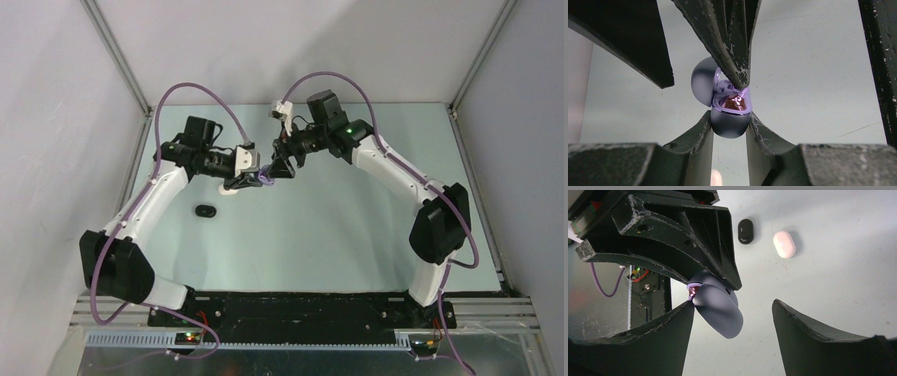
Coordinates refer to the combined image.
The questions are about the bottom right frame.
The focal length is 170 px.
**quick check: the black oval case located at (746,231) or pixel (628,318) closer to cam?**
the black oval case located at (746,231)

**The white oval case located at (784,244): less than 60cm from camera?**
yes

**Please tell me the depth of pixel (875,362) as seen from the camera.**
about 4.5cm

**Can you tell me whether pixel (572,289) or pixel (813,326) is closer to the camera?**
pixel (813,326)

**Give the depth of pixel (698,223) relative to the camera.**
about 14.1cm

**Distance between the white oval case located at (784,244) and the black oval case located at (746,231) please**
about 10.0cm

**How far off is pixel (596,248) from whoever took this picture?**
about 10.3cm

